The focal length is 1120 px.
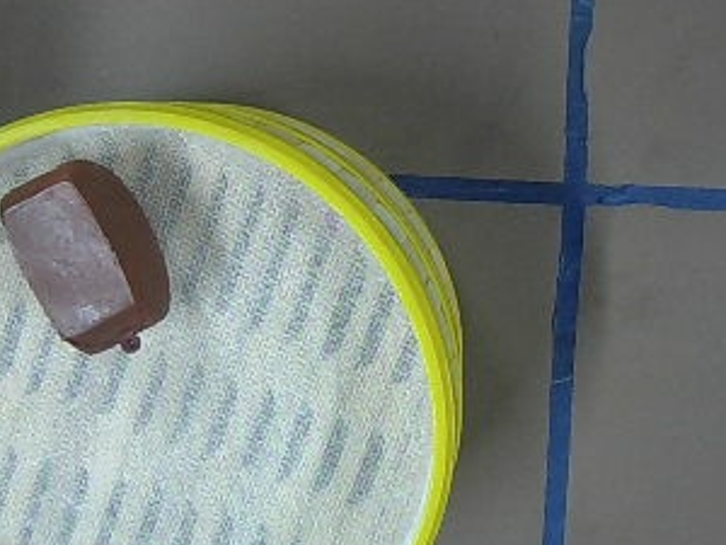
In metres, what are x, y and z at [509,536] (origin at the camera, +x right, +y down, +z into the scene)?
(0.067, 0.120, 0.514)

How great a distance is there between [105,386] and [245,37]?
0.526 ft

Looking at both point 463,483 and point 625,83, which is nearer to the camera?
point 625,83

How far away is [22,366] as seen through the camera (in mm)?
437

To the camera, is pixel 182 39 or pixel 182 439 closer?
pixel 182 439

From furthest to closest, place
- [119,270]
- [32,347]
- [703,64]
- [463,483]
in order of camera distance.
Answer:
[463,483] → [703,64] → [32,347] → [119,270]

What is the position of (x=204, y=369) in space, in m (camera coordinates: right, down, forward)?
(-0.058, 0.036, 0.432)

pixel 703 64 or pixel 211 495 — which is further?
pixel 703 64

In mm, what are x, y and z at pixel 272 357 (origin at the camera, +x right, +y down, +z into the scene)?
(-33, 31, 427)

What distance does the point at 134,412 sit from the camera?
0.438 metres

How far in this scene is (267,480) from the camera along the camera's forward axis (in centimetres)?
43.4

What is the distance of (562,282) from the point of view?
49.3 cm

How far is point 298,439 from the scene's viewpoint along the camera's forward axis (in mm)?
430

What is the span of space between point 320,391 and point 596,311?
13.9 centimetres

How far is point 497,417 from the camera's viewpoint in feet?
1.660

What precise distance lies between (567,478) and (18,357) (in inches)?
9.39

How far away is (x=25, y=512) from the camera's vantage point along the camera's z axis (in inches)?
17.51

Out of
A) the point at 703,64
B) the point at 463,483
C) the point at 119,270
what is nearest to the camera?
the point at 119,270

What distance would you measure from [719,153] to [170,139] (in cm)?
23.3

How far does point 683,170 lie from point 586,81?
0.058 metres

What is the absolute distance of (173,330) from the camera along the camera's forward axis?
431mm

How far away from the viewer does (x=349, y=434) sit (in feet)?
1.400

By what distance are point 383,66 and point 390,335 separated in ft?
0.433
